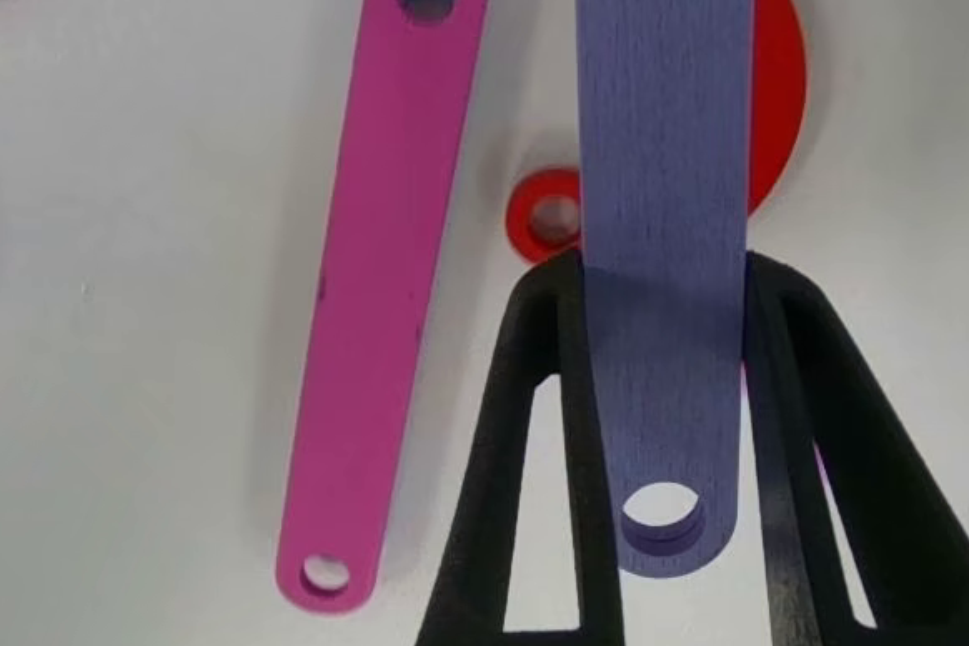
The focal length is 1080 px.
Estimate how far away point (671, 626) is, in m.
0.23
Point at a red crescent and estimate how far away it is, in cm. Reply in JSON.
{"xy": [778, 77], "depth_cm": 18.7}
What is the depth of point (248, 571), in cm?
22.3
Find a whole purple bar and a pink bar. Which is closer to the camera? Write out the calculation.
Whole purple bar: pixel (663, 162), depth: about 12.1 cm
Pink bar: pixel (383, 268), depth: about 19.0 cm
Comparison: 12.1 < 19.0
Answer: whole purple bar
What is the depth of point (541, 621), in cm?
23.3
